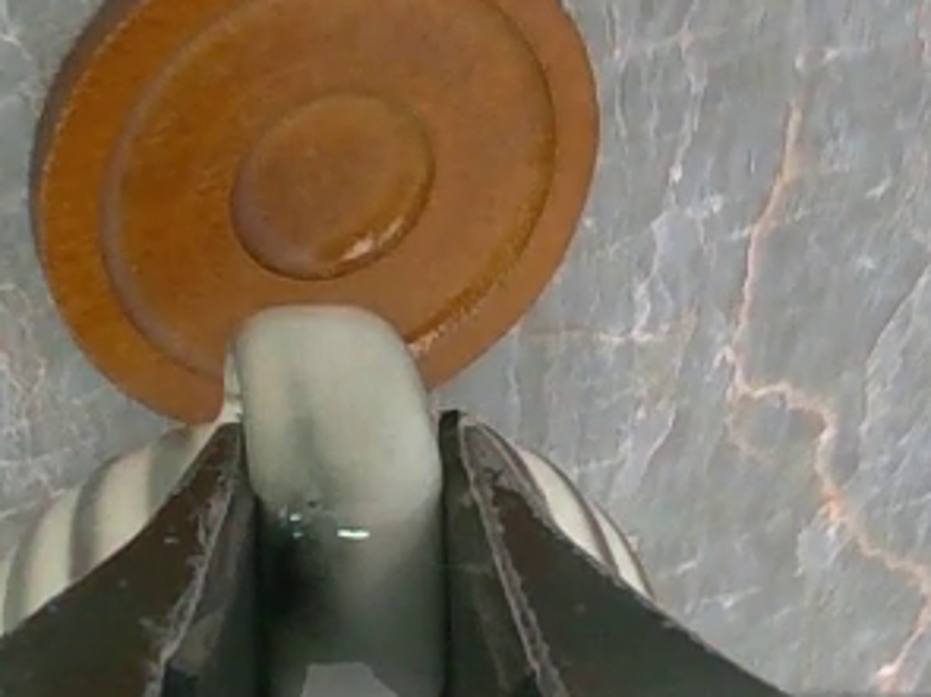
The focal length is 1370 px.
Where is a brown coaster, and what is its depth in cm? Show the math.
Position in the image: (323, 96)
Endpoints: (32, 189), (594, 106)
Size in pixels = √((594 − 32)² + (189 − 106)²) = 568 px
Physical size ≈ 10.7 cm
Distance = focal length × physical size / size in pixels = 1370 × 10.7 / 568 = 25.8 cm
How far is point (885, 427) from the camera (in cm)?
37.4
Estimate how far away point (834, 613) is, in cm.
41.4
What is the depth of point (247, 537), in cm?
13.2
